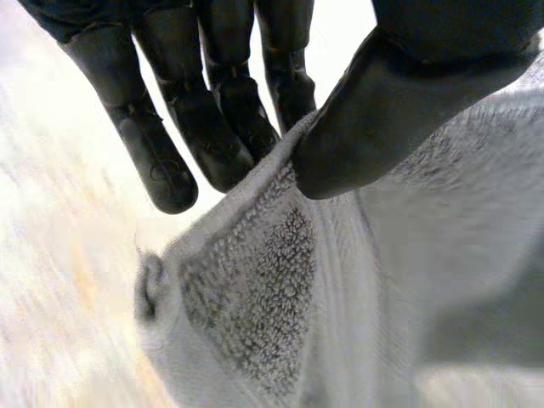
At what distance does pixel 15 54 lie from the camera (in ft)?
1.97

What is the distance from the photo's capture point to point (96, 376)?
16.85 inches

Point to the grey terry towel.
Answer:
(340,290)

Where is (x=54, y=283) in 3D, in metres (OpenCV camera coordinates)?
(-0.308, 0.108, 0.466)

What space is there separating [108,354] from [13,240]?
221 mm

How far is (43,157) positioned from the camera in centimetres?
53.5

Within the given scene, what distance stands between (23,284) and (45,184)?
0.16 m

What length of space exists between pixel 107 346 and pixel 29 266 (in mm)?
164

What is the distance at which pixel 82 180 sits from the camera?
529 mm

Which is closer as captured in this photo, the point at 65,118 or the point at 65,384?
the point at 65,384

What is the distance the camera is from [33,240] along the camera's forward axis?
0.48 metres

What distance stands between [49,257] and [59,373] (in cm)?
16.0

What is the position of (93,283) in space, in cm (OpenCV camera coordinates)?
(-25.7, 11.0, 47.3)

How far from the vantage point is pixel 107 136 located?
22.24 inches

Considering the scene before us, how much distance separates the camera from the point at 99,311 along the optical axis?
1.507 ft

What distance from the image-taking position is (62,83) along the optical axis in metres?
0.59
